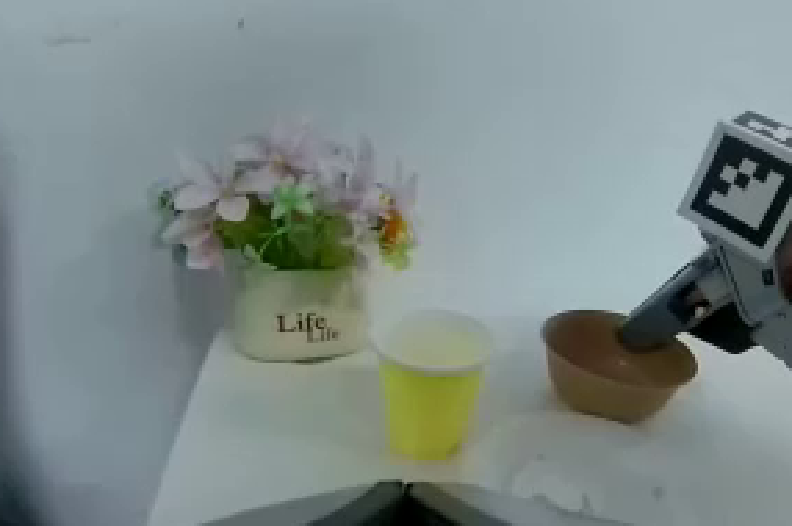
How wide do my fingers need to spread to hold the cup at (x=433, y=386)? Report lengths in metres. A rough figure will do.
Approximately 0.06 metres.
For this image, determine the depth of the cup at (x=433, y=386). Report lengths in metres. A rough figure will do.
The cup at (x=433, y=386) sits about 0.22 metres away.
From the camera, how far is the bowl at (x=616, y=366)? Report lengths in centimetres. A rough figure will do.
I'd say 32 centimetres.
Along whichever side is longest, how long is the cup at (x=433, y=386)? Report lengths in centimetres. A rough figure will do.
Roughly 9 centimetres.
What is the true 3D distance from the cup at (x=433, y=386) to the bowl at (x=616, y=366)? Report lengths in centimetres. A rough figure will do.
That's roughly 19 centimetres.
